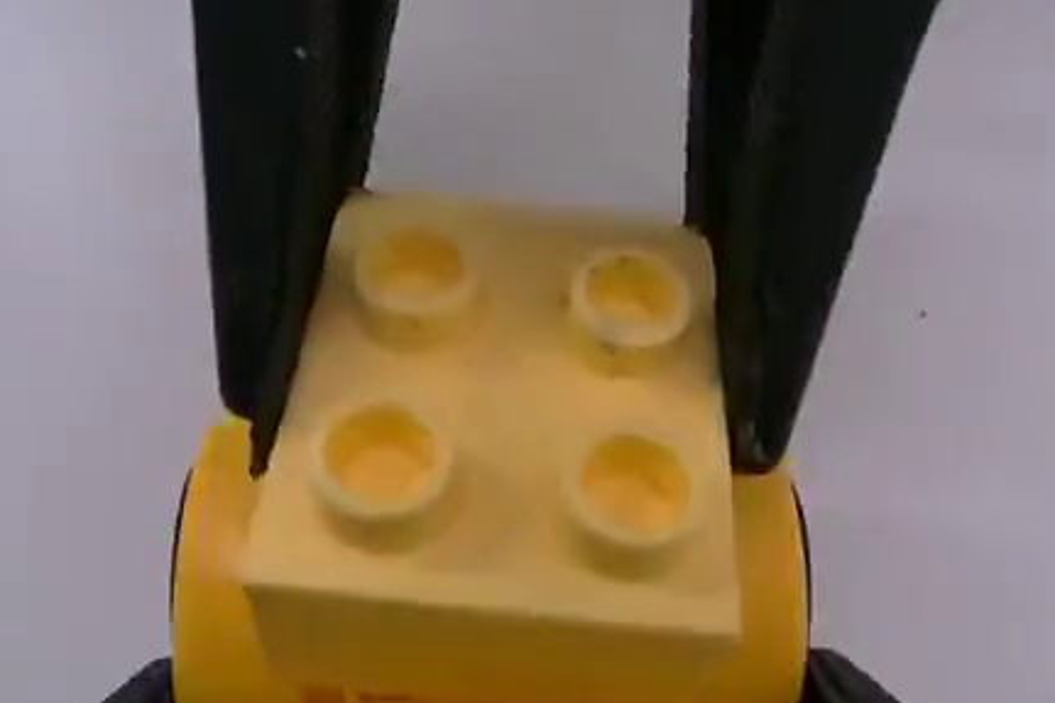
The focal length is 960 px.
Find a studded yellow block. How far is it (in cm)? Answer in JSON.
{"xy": [493, 508], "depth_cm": 6.4}
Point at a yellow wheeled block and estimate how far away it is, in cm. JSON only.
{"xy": [233, 691], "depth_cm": 7.3}
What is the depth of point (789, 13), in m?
0.063
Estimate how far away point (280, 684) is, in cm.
7.3
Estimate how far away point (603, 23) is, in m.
0.200
